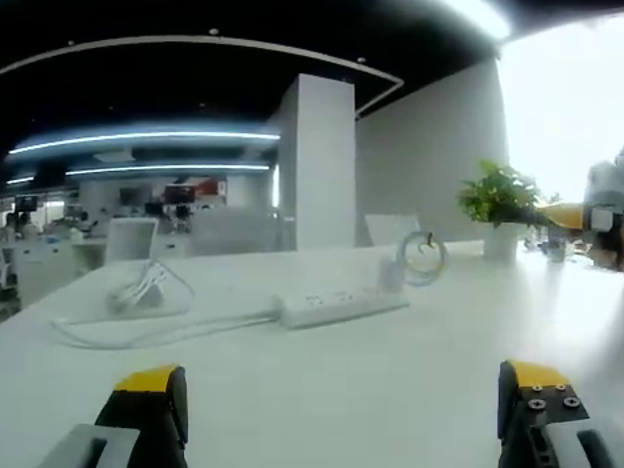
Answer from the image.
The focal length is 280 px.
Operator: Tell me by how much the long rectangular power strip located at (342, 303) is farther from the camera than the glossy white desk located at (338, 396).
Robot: Approx. 5.8 inches
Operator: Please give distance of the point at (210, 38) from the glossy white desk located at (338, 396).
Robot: Approx. 129.8 inches
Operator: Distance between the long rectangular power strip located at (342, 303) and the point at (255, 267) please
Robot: Approx. 13.3 inches
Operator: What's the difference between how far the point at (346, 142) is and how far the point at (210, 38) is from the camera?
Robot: Approx. 38.4 inches
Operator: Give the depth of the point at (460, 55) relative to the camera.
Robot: Approx. 86.0 inches
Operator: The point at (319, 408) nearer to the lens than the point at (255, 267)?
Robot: Yes
